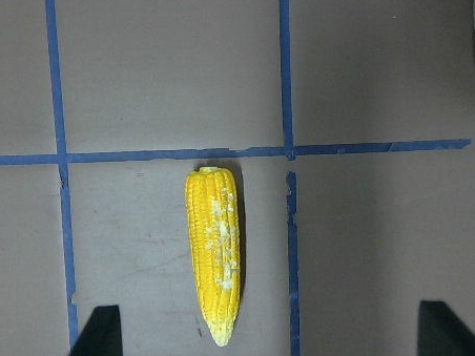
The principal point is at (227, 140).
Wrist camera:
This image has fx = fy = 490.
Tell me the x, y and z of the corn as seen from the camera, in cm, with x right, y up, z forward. (-1.8, -4.5, 47.4)
